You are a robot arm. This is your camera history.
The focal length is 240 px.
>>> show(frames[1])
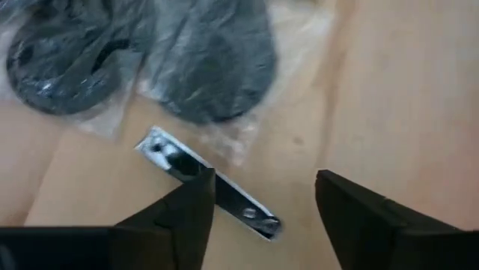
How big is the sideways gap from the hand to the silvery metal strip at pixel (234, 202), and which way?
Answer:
left: 0.014 metres
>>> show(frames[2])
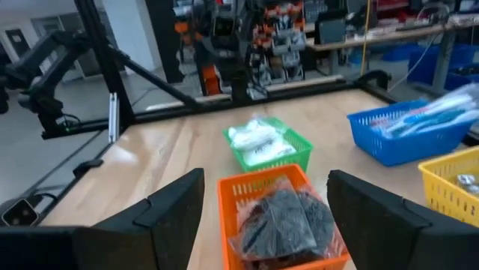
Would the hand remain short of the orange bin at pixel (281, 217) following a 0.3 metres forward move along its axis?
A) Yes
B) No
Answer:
B
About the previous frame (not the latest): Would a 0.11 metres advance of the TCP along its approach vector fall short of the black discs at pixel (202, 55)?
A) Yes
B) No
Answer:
B
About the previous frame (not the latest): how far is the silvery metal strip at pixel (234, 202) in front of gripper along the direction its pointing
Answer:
0.008 metres
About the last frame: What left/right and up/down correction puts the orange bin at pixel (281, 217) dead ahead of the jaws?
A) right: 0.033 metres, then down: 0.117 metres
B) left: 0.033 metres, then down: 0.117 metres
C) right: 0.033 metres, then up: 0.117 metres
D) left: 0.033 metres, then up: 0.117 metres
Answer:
A
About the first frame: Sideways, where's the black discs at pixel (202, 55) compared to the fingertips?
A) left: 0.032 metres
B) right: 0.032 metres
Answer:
A
